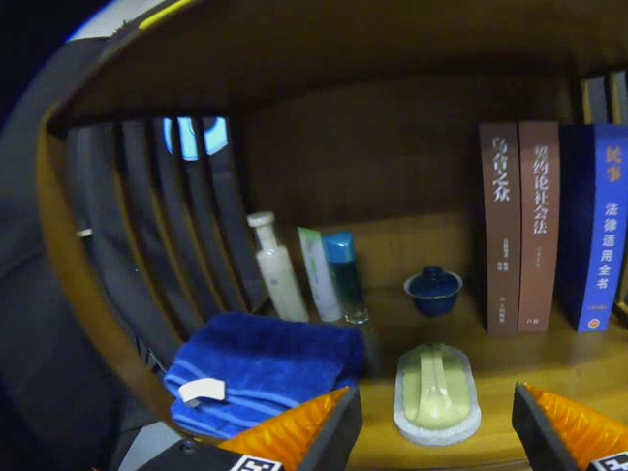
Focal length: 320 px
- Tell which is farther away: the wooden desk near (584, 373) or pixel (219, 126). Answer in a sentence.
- Out of the wooden desk near (584, 373) and pixel (219, 126), the one further from the camera is pixel (219, 126).
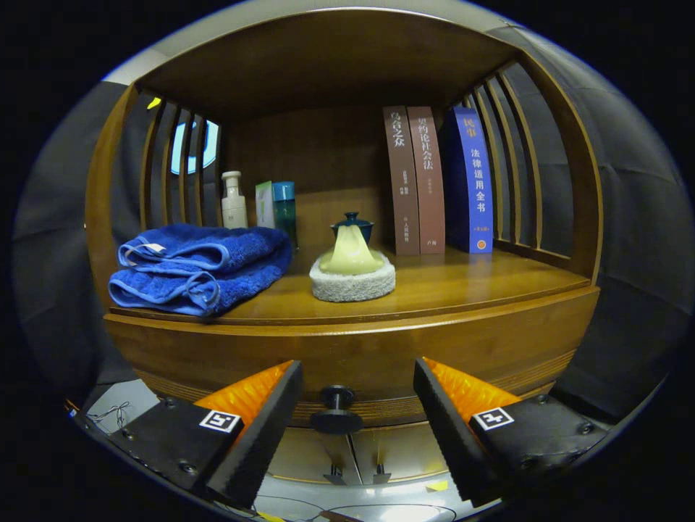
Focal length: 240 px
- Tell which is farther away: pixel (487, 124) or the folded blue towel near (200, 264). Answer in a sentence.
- Out of pixel (487, 124) and the folded blue towel near (200, 264), the one further from the camera is pixel (487, 124).
